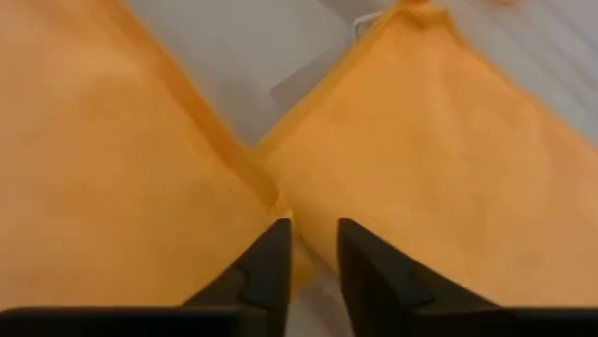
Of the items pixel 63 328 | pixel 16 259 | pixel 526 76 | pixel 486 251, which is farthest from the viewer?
pixel 526 76

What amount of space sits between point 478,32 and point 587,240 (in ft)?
0.439

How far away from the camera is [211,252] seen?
0.144m

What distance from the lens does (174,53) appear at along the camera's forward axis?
0.174 metres

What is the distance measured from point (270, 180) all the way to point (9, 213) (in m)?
0.103

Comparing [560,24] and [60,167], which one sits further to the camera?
[560,24]

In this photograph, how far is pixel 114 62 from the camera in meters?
0.165

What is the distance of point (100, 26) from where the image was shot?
0.169 metres

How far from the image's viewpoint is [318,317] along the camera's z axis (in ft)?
0.476

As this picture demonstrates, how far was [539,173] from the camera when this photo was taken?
18.2cm

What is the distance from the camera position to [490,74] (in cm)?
19.7

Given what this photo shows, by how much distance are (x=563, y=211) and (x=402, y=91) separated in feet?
0.324

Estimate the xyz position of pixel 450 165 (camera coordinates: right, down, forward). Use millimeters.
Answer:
(72, -2, 170)

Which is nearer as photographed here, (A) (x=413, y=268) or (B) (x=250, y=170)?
(A) (x=413, y=268)

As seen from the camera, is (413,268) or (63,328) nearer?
(63,328)

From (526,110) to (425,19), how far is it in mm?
73

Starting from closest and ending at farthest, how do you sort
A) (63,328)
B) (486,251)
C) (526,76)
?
(63,328), (486,251), (526,76)

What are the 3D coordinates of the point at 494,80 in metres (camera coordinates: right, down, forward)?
(0.106, -0.048, 0.196)

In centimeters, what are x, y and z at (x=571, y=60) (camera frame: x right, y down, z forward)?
(17.7, -7.0, 23.5)

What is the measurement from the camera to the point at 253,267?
0.236 feet

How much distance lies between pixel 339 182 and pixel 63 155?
117 mm

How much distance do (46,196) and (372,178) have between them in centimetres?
13.6

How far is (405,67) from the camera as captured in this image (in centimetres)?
18.4
